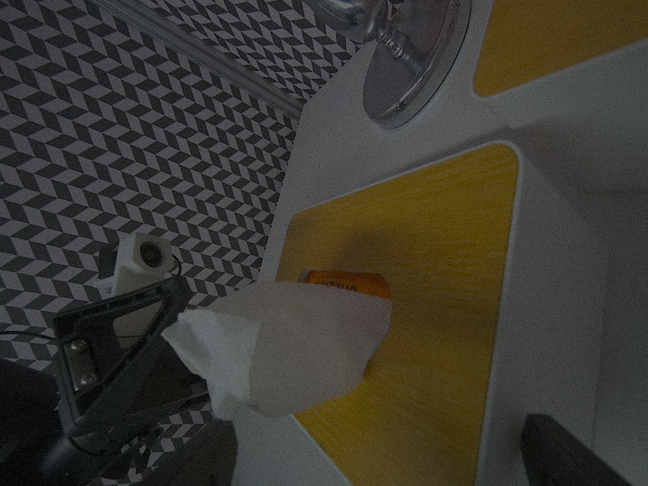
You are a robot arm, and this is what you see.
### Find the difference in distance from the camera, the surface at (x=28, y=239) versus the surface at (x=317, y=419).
Approx. 0.374 m

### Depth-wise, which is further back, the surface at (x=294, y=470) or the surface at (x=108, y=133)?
The surface at (x=108, y=133)

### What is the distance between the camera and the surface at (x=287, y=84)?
Approx. 0.671 m

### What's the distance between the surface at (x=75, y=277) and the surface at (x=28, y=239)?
Approx. 0.080 m

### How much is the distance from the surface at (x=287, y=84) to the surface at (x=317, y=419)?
Approx. 0.664 m

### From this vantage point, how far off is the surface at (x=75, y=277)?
Approx. 0.548 m

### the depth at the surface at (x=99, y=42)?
Approx. 0.574 m

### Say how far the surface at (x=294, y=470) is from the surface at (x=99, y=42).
Approx. 0.703 m

